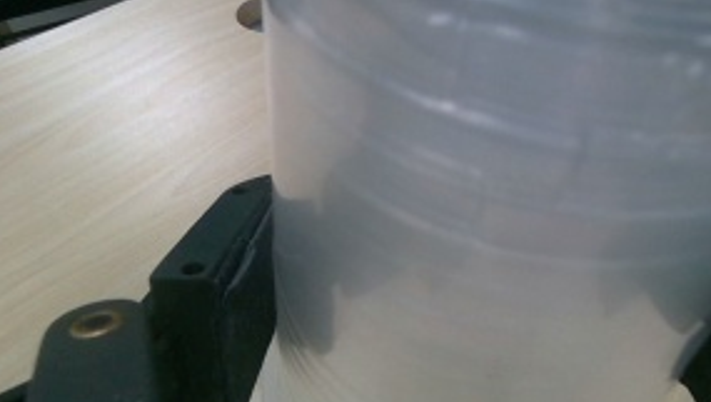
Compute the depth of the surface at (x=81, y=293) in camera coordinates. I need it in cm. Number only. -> 23.4
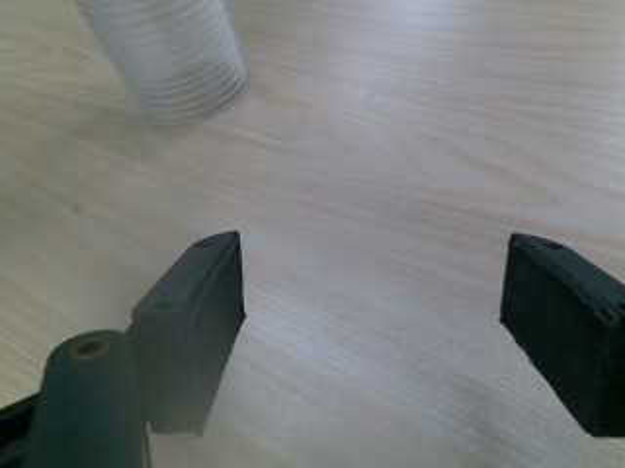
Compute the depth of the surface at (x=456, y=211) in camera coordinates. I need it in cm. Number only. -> 17.2
